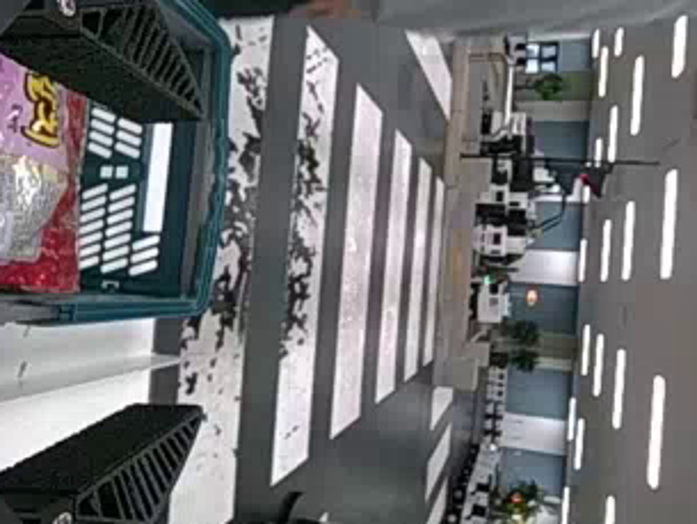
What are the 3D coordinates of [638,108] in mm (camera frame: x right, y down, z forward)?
(4655, -2465, 7551)

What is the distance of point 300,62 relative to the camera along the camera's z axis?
243.2cm

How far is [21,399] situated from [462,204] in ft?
23.035

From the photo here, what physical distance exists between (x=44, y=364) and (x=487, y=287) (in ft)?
29.405

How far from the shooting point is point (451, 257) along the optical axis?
6770 millimetres

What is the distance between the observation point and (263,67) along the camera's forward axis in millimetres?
2130

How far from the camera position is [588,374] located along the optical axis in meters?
10.946

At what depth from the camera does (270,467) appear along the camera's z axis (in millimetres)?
2408

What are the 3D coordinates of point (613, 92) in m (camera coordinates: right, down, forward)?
(5.659, -3.621, 10.098)

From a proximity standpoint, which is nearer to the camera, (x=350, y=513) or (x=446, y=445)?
(x=350, y=513)

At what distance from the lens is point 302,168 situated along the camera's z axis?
8.283 ft

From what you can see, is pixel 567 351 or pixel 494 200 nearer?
pixel 494 200

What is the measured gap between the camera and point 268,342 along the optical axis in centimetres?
231.3

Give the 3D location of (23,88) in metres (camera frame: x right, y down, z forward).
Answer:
(-0.176, -0.095, 0.283)

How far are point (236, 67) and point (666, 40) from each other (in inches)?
265.50

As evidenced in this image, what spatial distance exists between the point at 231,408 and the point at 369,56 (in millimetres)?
2424

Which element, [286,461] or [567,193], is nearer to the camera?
[286,461]

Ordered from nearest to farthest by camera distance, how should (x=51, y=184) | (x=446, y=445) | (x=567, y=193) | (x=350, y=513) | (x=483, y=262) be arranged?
1. (x=51, y=184)
2. (x=350, y=513)
3. (x=567, y=193)
4. (x=446, y=445)
5. (x=483, y=262)

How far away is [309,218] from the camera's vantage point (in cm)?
263.9

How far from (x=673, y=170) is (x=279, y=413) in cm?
545.3

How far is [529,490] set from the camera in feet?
32.082

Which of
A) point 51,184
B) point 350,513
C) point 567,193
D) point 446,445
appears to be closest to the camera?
point 51,184

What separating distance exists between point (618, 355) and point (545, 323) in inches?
246.64
